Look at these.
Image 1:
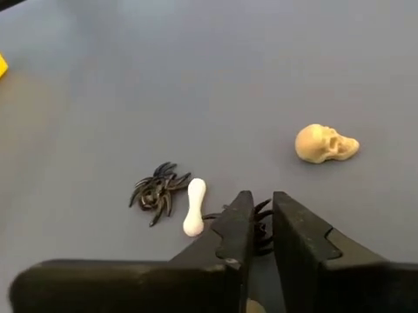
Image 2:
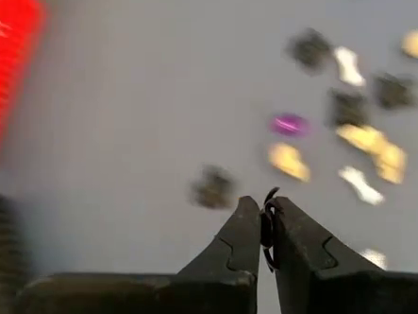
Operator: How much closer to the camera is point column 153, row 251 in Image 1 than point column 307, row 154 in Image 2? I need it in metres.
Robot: 0.084 meters
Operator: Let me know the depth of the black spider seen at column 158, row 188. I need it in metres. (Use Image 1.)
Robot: 0.136 meters
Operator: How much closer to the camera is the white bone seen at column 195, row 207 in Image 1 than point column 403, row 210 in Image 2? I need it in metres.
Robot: 0.072 meters
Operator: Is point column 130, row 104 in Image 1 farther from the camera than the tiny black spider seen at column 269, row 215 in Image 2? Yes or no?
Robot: Yes
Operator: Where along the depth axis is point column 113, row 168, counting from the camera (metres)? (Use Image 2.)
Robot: 0.212 meters
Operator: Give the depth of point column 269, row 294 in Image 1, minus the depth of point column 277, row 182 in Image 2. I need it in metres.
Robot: -0.107 meters
